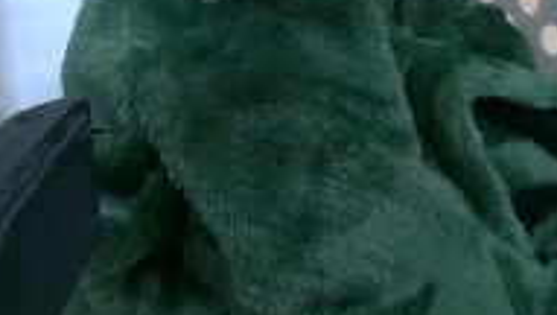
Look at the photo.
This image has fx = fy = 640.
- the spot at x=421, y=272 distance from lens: 12 cm
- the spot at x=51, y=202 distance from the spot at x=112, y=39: 7 cm
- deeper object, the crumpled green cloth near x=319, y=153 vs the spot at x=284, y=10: the spot at x=284, y=10
